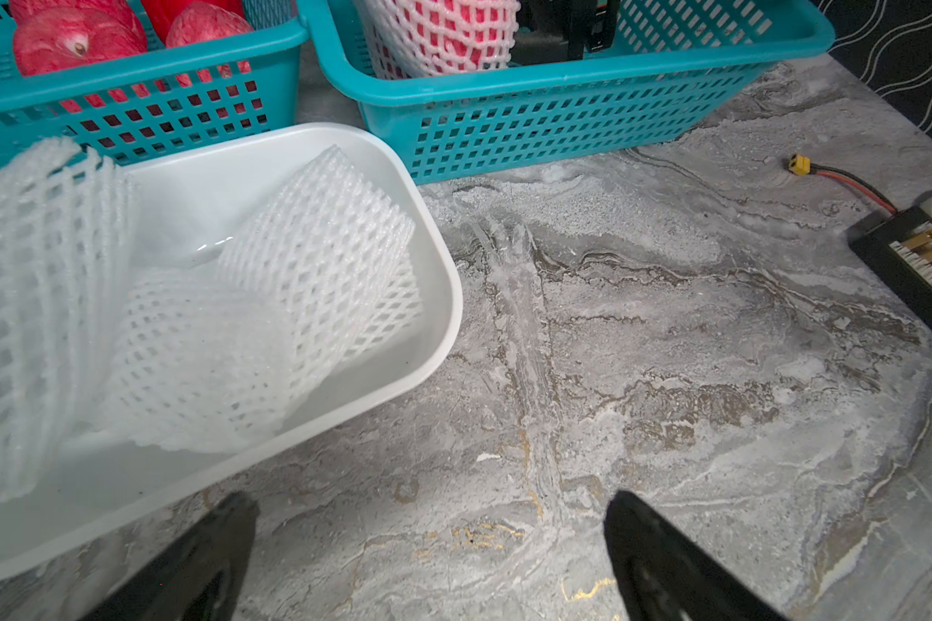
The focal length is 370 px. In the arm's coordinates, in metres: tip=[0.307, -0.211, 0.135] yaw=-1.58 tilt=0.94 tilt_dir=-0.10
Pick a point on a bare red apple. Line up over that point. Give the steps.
Bare red apple: at (65, 37)
Going straight down, the gripper lands at: (409, 510)
Offset right in the picture ~ -0.223 m
Offset up in the picture ~ 0.245 m
Picture right, in the arm's axes = (cos(yaw), sin(yaw)) = (cos(-1.58), sin(-1.58)) = (-0.009, -1.000)
Picture up, in the arm's axes = (-sin(yaw), cos(yaw)) = (1.000, -0.009)
Move = offset right * picture right + offset up * picture up = -0.223 * (-0.009, -1.000) + 0.245 * (1.000, -0.009) = (0.247, 0.221) m
Goal = tip + move = (0.307, -0.211) + (0.247, 0.221) = (0.554, 0.010) m
Distance to move = sqrt(0.247**2 + 0.221**2) = 0.331 m
Lined up before moving (within 0.02 m)? 0.331 >= 0.02, so no
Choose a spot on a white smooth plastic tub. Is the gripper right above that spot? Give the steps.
White smooth plastic tub: at (109, 480)
Going straight down, the gripper lands at: (409, 510)
Offset right in the picture ~ -0.156 m
Offset up in the picture ~ 0.014 m
Picture right, in the arm's axes = (cos(yaw), sin(yaw)) = (cos(-1.58), sin(-1.58)) = (-0.009, -1.000)
Picture up, in the arm's axes = (-sin(yaw), cos(yaw)) = (1.000, -0.009)
Move = offset right * picture right + offset up * picture up = -0.156 * (-0.009, -1.000) + 0.014 * (1.000, -0.009) = (0.015, 0.156) m
Goal = tip + move = (0.307, -0.211) + (0.015, 0.156) = (0.322, -0.055) m
Distance to move = sqrt(0.015**2 + 0.156**2) = 0.157 m
Lined up (within 0.02 m)? 0.157 >= 0.02, so no
